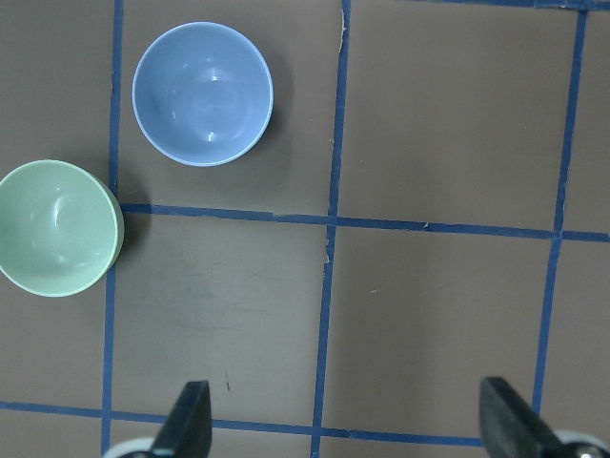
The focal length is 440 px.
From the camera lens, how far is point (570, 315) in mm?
478

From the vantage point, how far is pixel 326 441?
0.499 metres

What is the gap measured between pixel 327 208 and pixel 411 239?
0.097 m

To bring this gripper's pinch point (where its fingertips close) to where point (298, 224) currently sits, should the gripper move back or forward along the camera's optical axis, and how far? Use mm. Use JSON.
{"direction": "forward", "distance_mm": 320}

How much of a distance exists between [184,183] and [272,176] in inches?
3.79

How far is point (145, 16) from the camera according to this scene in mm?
469

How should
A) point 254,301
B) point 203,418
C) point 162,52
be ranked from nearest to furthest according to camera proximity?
point 203,418 → point 162,52 → point 254,301

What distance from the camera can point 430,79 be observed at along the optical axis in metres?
0.463

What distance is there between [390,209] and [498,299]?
6.00 inches

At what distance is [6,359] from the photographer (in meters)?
0.504

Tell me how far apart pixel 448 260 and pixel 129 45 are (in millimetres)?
413

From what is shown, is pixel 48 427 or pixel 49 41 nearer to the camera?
pixel 49 41

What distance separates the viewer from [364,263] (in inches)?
18.96

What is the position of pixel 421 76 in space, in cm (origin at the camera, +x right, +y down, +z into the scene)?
(12.0, -16.1, 46.3)

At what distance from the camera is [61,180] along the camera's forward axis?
459 mm

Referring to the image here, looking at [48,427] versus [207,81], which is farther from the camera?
[48,427]

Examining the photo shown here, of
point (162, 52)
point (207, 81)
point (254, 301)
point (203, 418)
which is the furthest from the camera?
point (254, 301)

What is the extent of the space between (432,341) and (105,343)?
0.365 metres

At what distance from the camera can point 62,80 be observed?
0.477 meters

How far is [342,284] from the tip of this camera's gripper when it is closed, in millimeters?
325

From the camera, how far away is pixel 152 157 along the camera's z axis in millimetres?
481

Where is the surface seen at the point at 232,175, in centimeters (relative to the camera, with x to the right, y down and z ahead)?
(-8.2, -6.0, 47.9)

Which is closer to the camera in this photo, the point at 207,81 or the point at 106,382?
the point at 207,81

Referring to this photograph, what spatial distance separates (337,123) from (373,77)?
0.060 metres

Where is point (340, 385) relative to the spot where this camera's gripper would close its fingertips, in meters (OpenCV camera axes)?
(0.025, 0.114, 0.333)

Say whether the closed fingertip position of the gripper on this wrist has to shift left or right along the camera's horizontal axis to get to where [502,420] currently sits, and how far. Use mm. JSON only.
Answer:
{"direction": "right", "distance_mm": 44}

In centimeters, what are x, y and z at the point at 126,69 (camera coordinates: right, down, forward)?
(-19.4, -17.3, 47.4)
